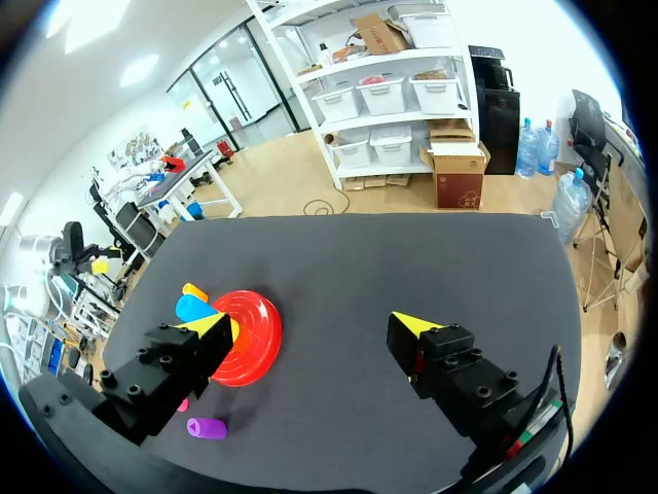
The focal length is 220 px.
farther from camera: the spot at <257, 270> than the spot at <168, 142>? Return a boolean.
False

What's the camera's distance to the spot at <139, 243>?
1.90 metres.

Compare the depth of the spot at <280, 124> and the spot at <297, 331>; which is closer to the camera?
The spot at <297, 331>.

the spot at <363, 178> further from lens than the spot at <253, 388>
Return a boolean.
True

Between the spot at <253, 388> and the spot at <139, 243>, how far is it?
2.57 metres.

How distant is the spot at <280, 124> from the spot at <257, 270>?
3.89 metres.

